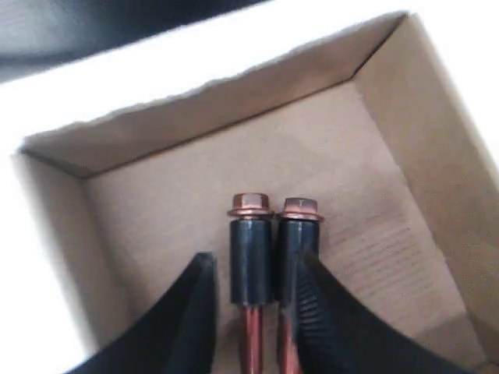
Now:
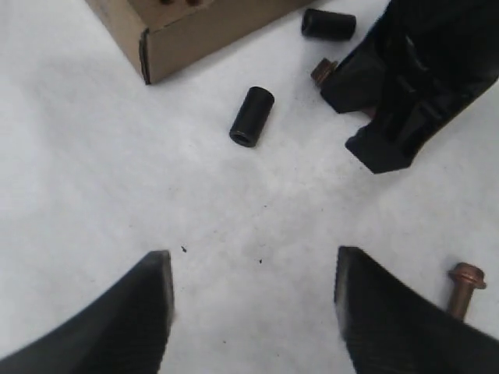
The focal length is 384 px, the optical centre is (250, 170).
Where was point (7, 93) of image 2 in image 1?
out of view
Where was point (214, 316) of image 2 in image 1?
out of view
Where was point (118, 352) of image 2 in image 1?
on the gripper
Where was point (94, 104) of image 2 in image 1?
out of view
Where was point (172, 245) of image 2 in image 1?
out of view
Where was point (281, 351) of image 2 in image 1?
out of view
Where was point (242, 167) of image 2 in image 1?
out of view
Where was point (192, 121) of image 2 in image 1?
out of view
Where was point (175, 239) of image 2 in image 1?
out of view
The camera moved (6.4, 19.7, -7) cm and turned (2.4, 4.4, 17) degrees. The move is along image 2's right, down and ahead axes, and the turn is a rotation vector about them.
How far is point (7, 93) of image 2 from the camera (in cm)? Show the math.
Match in image 1: out of view, so can't triangulate
Estimated depth ~ 21.3 cm
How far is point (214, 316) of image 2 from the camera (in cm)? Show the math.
Match in image 1: out of view, so can't triangulate
Estimated depth ~ 19.8 cm
